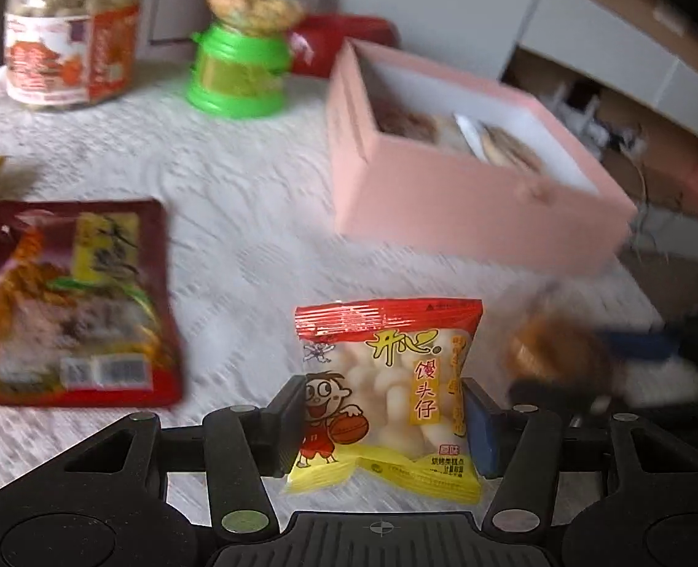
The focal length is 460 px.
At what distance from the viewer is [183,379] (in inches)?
6.67

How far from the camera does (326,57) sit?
0.609 m

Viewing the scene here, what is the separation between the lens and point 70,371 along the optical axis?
0.474 feet

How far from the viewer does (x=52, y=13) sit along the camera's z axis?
23.4 cm

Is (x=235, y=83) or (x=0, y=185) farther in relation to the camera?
(x=235, y=83)

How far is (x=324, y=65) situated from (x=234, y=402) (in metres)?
0.570

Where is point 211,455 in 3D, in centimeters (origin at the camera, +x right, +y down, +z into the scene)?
(-2.7, 3.3, 8.2)

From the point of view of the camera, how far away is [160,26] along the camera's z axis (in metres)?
0.625

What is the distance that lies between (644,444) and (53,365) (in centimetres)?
18.1

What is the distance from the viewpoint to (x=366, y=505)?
0.499ft

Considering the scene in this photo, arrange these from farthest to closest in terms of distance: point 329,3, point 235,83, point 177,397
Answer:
point 329,3
point 235,83
point 177,397

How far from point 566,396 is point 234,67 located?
0.314m

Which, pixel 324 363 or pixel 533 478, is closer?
pixel 533 478

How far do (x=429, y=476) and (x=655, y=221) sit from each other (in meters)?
1.836

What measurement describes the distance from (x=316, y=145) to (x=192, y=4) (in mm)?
523

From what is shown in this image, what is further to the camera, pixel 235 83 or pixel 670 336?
pixel 235 83

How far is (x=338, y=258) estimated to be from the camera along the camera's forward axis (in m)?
0.247

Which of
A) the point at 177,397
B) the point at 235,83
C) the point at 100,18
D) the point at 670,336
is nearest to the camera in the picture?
the point at 177,397

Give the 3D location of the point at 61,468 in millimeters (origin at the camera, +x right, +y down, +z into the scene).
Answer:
(-52, 33, 66)

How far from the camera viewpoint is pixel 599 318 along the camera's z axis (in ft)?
0.899

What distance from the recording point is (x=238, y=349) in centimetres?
18.7

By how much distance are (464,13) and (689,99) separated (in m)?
0.892

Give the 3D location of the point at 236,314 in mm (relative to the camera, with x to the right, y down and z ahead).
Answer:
(-50, 14, 201)
